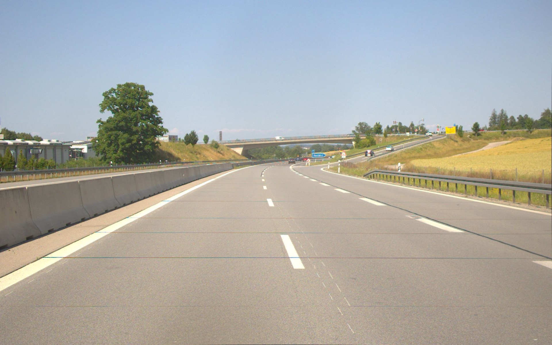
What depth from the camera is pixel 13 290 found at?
11348 mm

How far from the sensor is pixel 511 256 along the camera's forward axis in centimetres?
1539

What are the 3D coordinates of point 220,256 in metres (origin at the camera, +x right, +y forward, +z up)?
(-0.83, 15.15, -1.34)

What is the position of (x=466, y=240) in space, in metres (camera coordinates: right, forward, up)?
(3.59, 18.36, -1.33)

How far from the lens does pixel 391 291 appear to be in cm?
1141

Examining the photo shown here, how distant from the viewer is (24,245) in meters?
17.6

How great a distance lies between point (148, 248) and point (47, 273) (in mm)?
3567

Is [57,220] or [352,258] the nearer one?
[352,258]

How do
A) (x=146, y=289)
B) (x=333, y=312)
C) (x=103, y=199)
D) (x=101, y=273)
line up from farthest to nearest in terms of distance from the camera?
(x=103, y=199) > (x=101, y=273) > (x=146, y=289) > (x=333, y=312)

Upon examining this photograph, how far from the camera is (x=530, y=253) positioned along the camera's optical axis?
16.1 m

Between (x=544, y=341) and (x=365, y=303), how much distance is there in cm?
251

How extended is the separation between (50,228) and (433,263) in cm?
889

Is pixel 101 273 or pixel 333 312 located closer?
pixel 333 312

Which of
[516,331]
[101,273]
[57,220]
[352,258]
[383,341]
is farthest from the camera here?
[57,220]

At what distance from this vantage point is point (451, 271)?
13.4 m

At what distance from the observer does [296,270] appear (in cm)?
1335

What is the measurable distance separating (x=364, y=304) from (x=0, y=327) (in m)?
3.70

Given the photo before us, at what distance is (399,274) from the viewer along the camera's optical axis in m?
13.0

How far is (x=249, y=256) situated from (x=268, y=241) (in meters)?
2.57

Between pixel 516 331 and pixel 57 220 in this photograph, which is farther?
pixel 57 220

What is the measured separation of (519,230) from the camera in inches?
826

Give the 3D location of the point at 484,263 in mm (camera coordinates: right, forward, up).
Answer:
(3074, 14392, -1375)

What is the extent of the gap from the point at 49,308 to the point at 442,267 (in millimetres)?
6101
